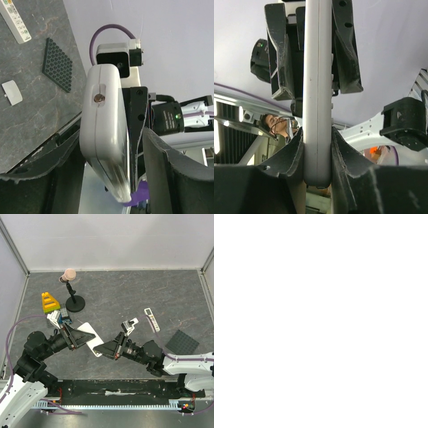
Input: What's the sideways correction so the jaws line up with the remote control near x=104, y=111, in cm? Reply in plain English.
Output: Compared with the fingertips, the remote control near x=104, y=111 sits off to the side by 0.4 cm left.
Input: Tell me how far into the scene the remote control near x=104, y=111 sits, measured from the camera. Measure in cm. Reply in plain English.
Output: The image puts the remote control near x=104, y=111 at a depth of 9.3 cm.
